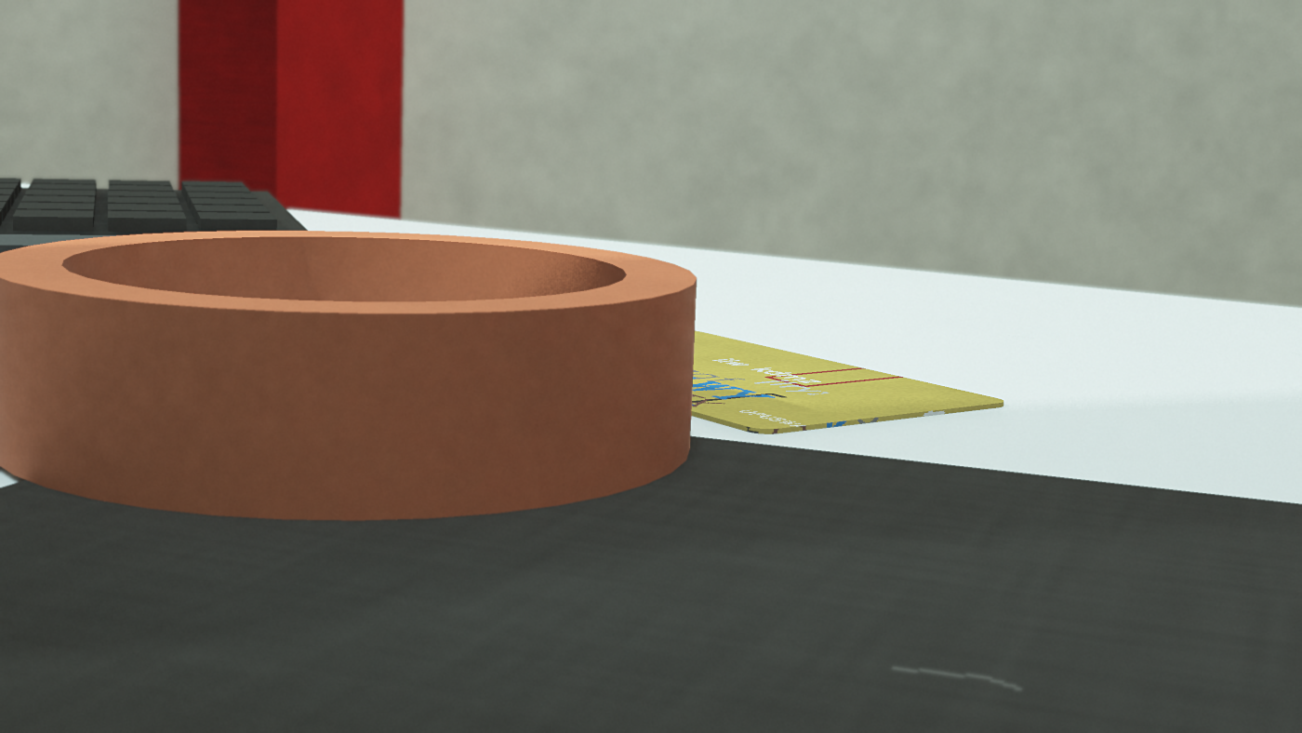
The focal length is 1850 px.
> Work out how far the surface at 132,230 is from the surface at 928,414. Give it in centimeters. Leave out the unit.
18.6
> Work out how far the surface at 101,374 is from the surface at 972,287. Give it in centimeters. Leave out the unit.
29.5
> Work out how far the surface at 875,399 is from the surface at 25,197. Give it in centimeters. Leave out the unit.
22.7
